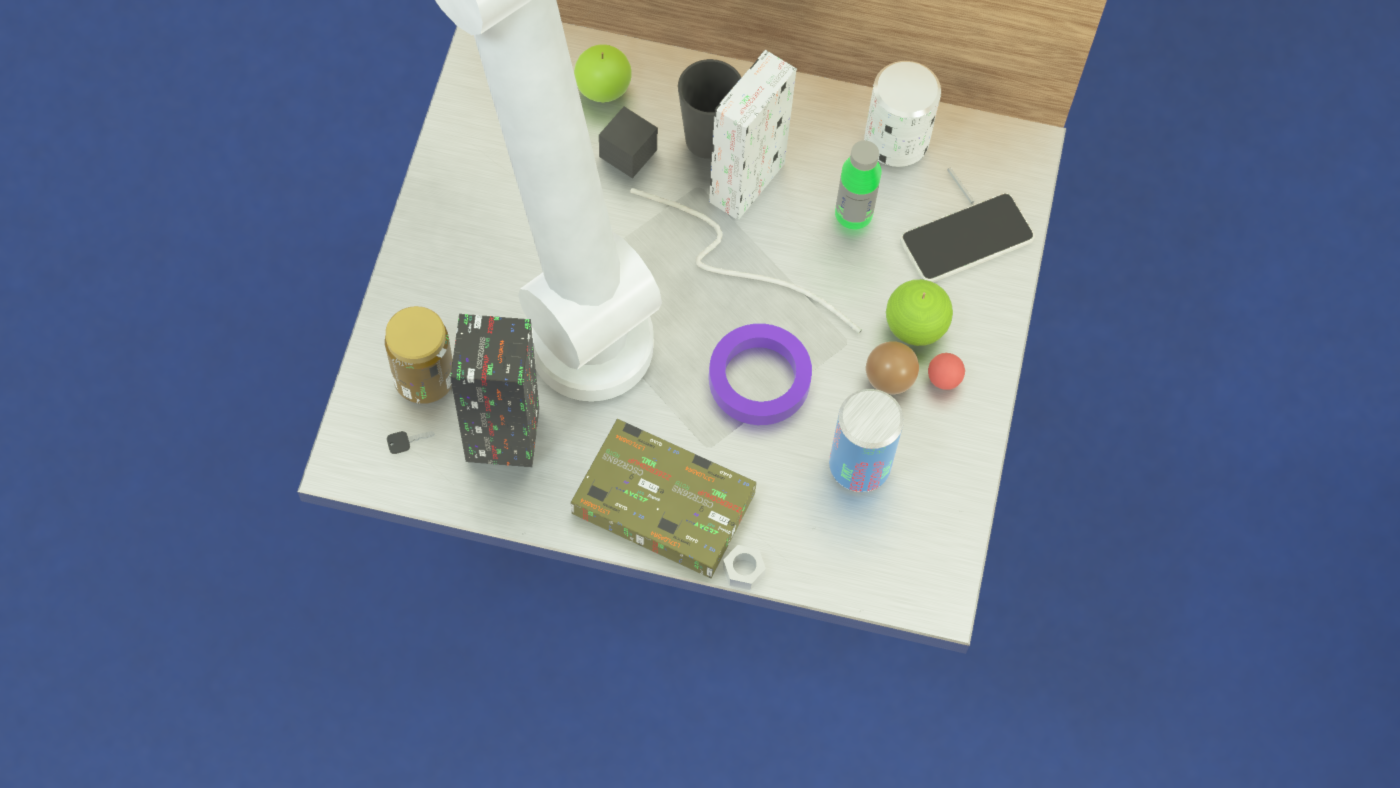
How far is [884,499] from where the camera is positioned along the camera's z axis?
2226mm

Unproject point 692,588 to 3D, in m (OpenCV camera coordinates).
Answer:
(-0.008, 0.202, 2.200)

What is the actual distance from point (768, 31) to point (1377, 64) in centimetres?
122.6

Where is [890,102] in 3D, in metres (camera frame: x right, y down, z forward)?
(0.208, -0.318, 2.307)

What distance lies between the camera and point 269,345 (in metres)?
3.058

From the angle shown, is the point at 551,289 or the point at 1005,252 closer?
the point at 551,289

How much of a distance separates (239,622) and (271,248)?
0.581m

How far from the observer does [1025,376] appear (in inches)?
120.89

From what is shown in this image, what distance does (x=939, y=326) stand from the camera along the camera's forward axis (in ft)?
7.411

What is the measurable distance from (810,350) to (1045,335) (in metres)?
0.890

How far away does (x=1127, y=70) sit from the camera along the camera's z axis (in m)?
3.303

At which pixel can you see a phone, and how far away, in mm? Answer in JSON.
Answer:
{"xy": [967, 237], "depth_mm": 2355}

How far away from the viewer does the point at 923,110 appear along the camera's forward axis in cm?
230.5

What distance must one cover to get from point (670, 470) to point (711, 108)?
1.480ft

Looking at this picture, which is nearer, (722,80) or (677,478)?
(677,478)

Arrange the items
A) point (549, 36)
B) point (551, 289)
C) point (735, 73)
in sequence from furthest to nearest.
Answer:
1. point (735, 73)
2. point (551, 289)
3. point (549, 36)

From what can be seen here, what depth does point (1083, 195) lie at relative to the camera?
320.4cm

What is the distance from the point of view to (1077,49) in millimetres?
2477

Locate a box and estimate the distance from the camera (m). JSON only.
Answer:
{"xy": [663, 498], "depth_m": 2.184}
